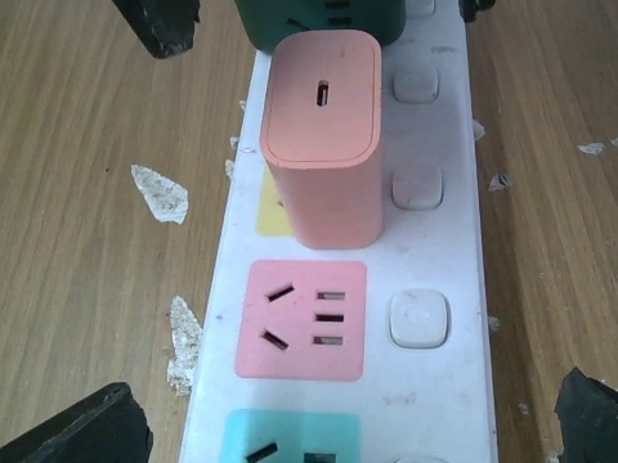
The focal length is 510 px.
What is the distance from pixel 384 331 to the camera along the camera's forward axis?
132 millimetres

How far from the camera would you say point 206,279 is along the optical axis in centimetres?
18.1

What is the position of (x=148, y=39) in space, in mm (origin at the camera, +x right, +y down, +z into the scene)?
(-30, -36, 97)

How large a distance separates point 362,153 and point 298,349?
0.055 meters

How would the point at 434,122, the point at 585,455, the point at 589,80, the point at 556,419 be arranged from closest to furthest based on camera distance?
1. the point at 585,455
2. the point at 556,419
3. the point at 434,122
4. the point at 589,80

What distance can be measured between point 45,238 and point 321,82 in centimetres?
13.7

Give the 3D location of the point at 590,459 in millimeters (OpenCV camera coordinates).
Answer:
(47, 39, 80)

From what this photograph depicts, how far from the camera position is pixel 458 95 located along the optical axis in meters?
0.166

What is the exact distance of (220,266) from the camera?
0.149 meters

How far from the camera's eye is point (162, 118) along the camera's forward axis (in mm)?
221

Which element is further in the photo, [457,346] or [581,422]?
[457,346]

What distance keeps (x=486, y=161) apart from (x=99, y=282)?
0.149m

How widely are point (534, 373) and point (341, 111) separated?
0.326 feet

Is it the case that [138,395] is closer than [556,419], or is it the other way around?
[556,419]

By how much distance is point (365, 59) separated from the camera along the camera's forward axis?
0.121 m

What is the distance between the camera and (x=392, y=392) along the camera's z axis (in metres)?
0.124

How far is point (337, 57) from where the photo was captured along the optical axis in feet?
0.404

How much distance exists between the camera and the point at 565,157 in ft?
0.595

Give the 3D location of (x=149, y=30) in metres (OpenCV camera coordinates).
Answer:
(-0.029, -0.037, 0.096)

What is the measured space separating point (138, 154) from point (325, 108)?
12.3 cm

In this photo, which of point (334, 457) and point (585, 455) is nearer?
point (585, 455)

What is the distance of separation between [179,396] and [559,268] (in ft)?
0.431

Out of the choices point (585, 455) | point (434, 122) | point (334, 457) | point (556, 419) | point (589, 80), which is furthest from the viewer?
point (589, 80)
